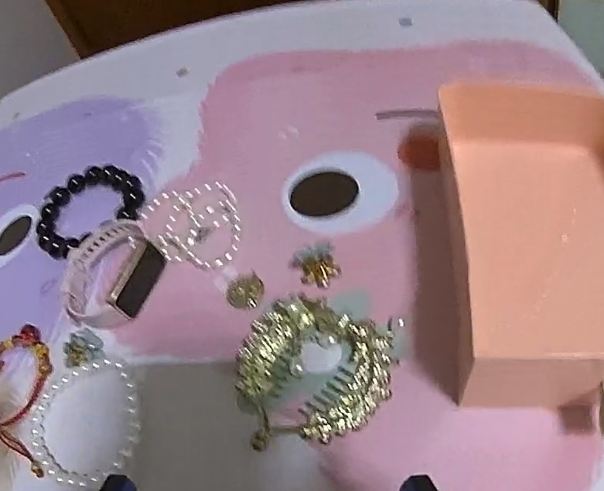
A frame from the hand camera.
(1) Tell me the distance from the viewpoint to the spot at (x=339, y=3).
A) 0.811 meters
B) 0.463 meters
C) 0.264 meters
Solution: B
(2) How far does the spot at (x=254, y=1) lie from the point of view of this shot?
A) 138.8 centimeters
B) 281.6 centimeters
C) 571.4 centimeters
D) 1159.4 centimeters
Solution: A
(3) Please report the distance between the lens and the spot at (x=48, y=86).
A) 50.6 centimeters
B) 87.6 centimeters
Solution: A
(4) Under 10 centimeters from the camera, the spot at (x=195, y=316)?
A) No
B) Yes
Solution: A
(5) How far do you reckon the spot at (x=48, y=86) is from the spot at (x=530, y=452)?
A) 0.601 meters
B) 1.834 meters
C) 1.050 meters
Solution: A
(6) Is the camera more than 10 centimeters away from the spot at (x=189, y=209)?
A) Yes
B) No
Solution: A
